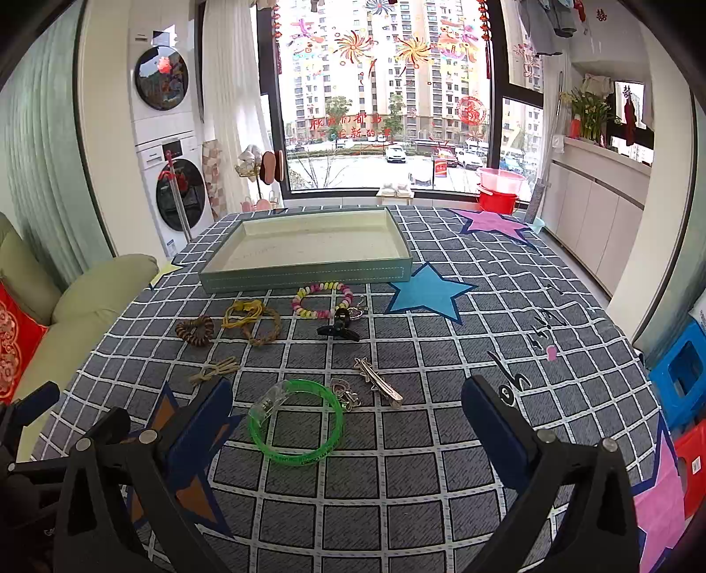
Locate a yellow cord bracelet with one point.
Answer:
[243, 311]

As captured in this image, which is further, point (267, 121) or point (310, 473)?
point (267, 121)

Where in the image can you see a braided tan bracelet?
(269, 329)

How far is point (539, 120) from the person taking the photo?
1.427 meters

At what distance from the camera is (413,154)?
1.909 m

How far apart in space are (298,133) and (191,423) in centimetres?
231.6

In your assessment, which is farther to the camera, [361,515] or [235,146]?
[235,146]

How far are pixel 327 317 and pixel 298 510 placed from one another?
20.3 centimetres

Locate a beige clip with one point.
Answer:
(214, 369)

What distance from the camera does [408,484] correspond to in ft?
0.508

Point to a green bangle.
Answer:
[296,426]

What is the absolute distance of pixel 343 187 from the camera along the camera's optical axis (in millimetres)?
2127

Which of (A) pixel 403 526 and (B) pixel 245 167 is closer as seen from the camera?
(A) pixel 403 526

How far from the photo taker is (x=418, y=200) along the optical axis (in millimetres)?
2041

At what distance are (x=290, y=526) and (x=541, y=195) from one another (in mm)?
2417

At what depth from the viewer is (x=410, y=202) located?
1.927m

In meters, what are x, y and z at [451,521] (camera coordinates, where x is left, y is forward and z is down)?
(-0.071, 0.127, 0.149)

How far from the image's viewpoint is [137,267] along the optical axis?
59.9 cm

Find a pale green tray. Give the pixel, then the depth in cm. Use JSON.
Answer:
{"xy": [305, 277], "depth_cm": 34.1}

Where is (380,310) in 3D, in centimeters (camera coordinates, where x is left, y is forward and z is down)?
(-4.0, 31.0, 1.2)

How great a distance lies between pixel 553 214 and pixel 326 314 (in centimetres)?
221.7

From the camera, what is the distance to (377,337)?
27.4cm

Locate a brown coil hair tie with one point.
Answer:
(195, 331)
